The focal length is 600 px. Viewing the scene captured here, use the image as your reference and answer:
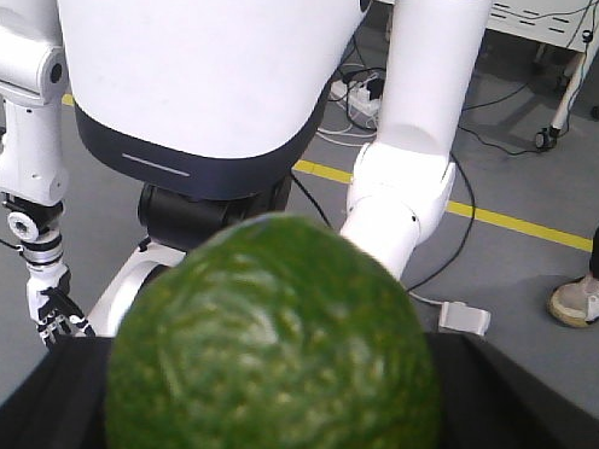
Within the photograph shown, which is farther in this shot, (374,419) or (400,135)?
(400,135)

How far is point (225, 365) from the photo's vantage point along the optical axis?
7.9cm

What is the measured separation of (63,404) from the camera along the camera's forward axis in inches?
3.48

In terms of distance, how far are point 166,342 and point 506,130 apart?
2473 millimetres

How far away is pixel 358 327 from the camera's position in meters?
0.083

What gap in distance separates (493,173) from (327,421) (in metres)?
2.209

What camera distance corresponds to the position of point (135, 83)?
559 millimetres

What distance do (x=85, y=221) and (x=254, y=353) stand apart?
5.804 feet

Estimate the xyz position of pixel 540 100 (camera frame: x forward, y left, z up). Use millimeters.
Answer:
(2585, -1009, 522)

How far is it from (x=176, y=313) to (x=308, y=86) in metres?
0.523

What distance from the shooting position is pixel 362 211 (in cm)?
59.1

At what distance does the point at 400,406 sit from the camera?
83 millimetres

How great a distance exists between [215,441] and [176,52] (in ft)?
1.618

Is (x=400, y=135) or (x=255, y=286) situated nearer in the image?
(x=255, y=286)

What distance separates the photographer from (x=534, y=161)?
2.255m

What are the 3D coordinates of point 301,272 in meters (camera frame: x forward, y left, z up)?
(0.086, 0.000, -0.007)

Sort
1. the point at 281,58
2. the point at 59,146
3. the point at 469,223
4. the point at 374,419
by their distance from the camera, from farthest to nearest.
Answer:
the point at 469,223 > the point at 59,146 > the point at 281,58 > the point at 374,419

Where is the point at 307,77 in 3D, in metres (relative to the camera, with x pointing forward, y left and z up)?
(0.573, -0.007, 0.141)

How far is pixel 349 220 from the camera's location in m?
0.587

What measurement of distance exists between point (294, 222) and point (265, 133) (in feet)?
1.630

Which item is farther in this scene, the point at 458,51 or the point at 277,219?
the point at 458,51

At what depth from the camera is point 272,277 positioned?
8.4 centimetres

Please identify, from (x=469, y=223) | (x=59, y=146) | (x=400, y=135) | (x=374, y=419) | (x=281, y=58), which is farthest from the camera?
(x=469, y=223)
